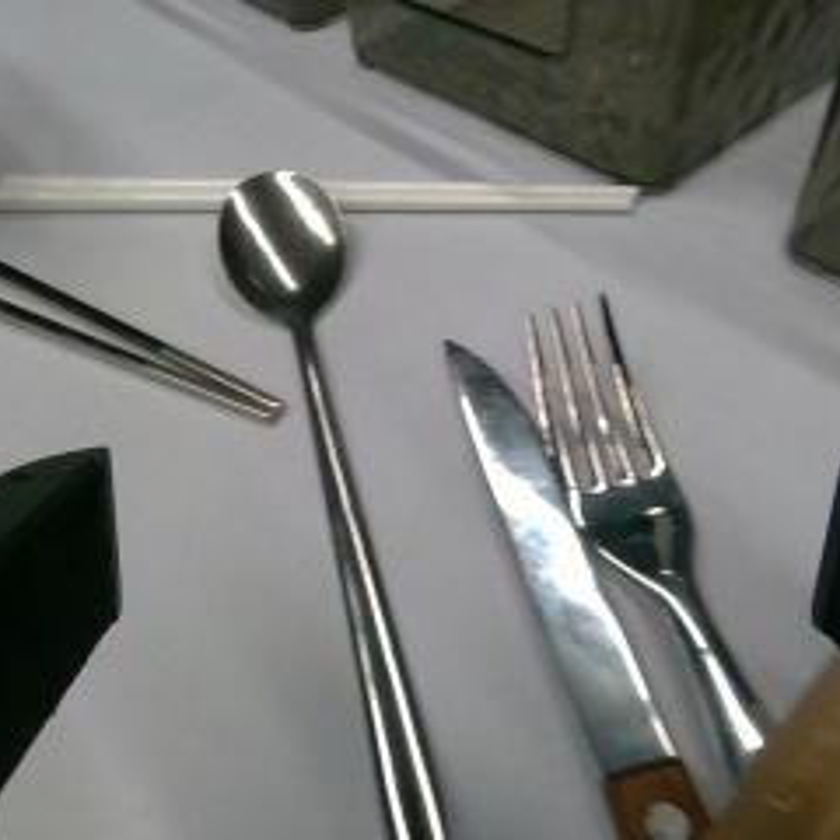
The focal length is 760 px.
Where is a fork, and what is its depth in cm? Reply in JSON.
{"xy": [596, 428], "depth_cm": 17.1}
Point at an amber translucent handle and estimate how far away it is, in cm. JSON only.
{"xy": [652, 799], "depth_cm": 11.7}
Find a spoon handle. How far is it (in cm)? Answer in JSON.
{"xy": [400, 757], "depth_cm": 13.0}
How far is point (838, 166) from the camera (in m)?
0.178
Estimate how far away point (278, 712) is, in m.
0.139
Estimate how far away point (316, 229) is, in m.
0.216
